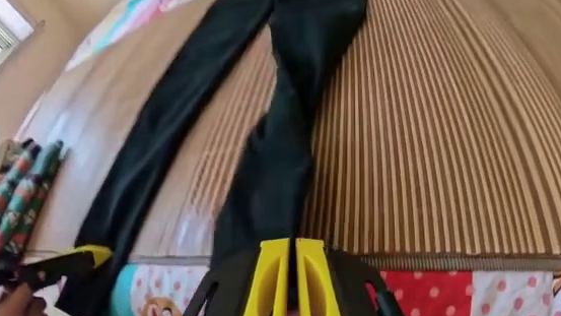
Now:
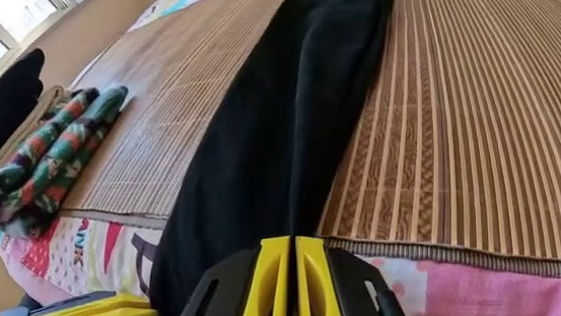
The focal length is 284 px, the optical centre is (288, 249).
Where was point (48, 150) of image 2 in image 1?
[8, 204]
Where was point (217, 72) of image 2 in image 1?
[123, 127]
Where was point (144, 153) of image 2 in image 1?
[76, 203]
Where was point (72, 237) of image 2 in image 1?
hidden
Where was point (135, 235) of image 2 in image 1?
hidden
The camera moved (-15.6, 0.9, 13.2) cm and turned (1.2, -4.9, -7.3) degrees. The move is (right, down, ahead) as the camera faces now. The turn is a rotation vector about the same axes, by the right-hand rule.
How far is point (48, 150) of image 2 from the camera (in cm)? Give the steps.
Match in image 1: (8, 204)
Lens distortion: too large to triangulate
Depth by eye ≈ 40.8 cm
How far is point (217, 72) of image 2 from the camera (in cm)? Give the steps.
Match in image 1: (123, 127)
Lens distortion: too large to triangulate
Depth by eye ≈ 43.2 cm
